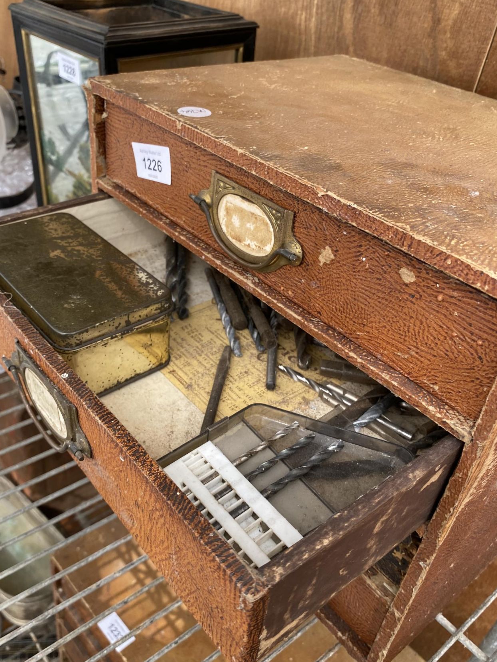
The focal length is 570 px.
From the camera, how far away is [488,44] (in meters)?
0.77

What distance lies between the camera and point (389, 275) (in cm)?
44

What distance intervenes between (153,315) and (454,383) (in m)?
0.36

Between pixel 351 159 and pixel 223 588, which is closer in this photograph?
pixel 223 588

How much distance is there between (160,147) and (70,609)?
29.6 inches

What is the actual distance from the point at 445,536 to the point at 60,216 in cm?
61

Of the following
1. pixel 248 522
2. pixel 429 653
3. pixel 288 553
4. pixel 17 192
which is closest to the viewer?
pixel 288 553

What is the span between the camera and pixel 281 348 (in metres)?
0.75

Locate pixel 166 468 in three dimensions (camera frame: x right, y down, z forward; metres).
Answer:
(-0.08, 0.13, 0.54)

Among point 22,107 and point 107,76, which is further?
point 22,107

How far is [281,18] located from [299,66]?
1.03 feet

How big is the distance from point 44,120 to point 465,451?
976mm

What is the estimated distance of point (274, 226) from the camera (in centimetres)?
51

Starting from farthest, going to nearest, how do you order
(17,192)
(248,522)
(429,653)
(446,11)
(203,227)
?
(17,192) → (429,653) → (446,11) → (203,227) → (248,522)

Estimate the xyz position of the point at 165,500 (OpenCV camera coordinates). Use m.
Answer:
(-0.06, 0.13, 0.42)

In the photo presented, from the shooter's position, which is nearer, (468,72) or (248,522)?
(248,522)

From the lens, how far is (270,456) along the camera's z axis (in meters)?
0.56

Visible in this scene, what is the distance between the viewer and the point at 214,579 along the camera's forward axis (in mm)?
392

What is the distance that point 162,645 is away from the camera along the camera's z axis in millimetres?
826

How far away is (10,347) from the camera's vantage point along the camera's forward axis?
2.07 ft

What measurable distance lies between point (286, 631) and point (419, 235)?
0.31m

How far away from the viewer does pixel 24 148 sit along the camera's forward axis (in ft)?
5.22

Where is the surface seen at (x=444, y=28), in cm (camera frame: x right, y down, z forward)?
(27, -42, 80)
